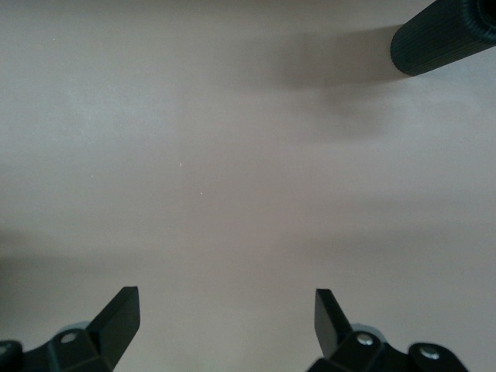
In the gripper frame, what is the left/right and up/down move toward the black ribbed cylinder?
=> Jog 27.4 cm right and 23.5 cm up.
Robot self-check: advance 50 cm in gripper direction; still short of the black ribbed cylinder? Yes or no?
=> no
